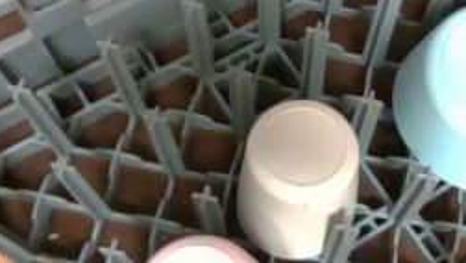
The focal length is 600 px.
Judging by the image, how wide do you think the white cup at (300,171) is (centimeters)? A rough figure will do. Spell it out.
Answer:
Six centimetres
